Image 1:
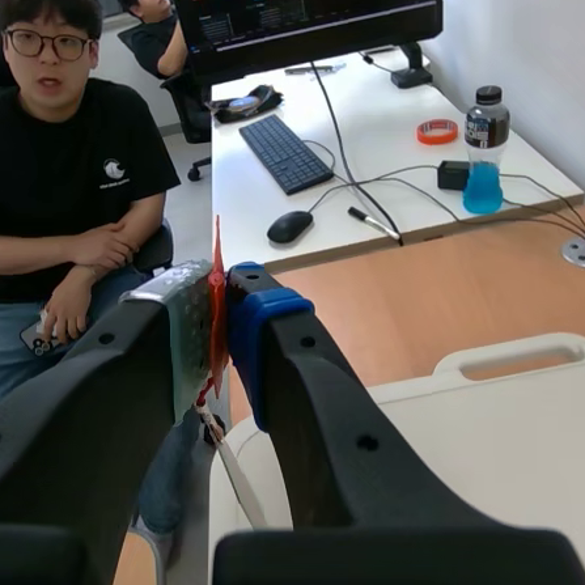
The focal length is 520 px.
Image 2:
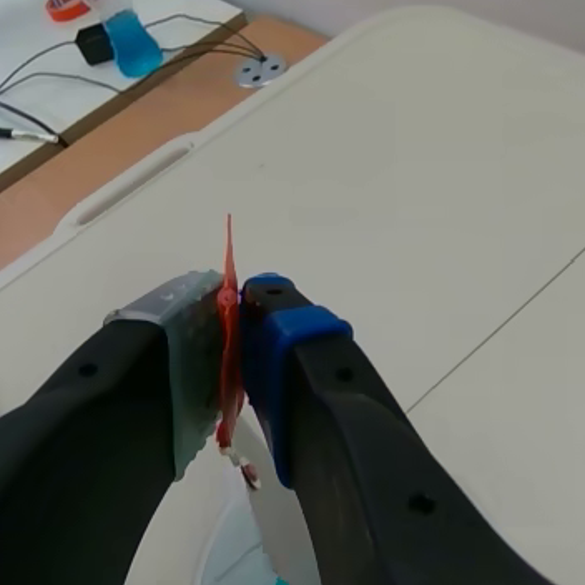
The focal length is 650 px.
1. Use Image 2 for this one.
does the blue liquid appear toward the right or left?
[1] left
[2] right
1
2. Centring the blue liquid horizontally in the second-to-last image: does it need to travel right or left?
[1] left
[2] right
1
